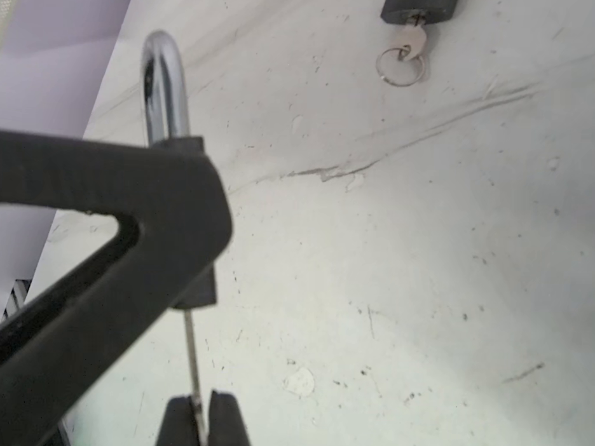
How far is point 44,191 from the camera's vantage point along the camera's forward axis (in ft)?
0.176

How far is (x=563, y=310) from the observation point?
6.44 inches

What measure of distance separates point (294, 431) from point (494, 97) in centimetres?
16.1

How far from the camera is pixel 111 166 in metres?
0.060

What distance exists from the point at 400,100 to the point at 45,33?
462 millimetres

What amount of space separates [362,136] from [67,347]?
0.187 meters

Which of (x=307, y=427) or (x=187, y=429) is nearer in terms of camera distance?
(x=187, y=429)

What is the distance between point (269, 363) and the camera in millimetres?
232

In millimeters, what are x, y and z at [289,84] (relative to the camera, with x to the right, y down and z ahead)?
(-6, -81, 264)

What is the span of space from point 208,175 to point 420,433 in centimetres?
14.9

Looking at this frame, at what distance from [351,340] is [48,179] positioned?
0.171m

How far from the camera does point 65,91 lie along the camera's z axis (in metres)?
0.494

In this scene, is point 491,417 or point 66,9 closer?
point 491,417

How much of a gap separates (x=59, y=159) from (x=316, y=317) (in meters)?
0.177

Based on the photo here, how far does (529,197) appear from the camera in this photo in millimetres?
175

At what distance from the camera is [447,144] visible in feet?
0.644

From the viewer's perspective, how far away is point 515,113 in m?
0.182

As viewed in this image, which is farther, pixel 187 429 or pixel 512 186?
pixel 512 186

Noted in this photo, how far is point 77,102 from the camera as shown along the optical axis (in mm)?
507

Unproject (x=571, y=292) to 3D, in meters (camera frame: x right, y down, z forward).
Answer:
(0.083, 0.019, 0.163)

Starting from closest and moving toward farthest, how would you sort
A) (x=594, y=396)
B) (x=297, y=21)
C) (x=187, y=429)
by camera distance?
(x=187, y=429) < (x=594, y=396) < (x=297, y=21)

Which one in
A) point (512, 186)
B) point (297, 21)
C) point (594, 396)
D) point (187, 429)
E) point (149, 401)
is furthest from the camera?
point (149, 401)

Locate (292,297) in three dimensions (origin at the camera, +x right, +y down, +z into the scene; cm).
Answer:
(-0.5, 3.5, 23.1)
